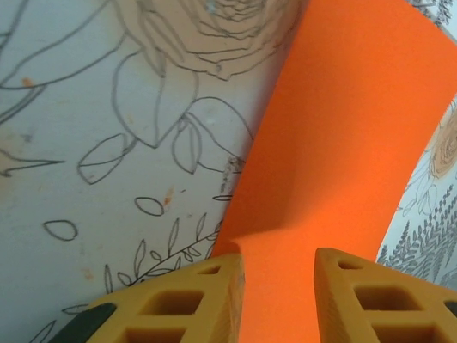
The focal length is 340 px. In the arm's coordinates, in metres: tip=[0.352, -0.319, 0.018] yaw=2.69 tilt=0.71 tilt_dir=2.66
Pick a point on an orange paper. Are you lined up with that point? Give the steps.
Orange paper: pixel (371, 77)
Where the gripper would land if it went straight down: (265, 254)
Error right in the image ≈ 0.039 m
Error up in the image ≈ 0.045 m
Image right, in the arm's axes = (cos(yaw), sin(yaw)) = (cos(2.69), sin(2.69)) = (-0.900, 0.436)
Image up, in the arm's axes = (-sin(yaw), cos(yaw)) = (-0.436, -0.900)
Move = error right × image right + error up × image up = 0.039 × (-0.900, 0.436) + 0.045 × (-0.436, -0.900) = (-0.055, -0.023) m
Goal = tip + move = (0.352, -0.319) + (-0.055, -0.023) = (0.297, -0.342) m
Length of the move = √((-0.055)² + (-0.023)²) = 0.060 m
Lined up (within 0.02 m)? 0.060 ≥ 0.02, so no
